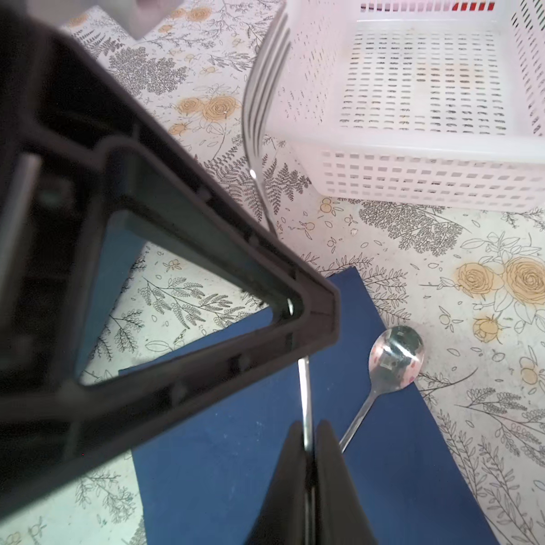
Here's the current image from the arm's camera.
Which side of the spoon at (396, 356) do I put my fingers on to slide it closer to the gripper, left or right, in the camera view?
right
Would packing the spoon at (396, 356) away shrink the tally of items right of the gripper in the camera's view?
yes
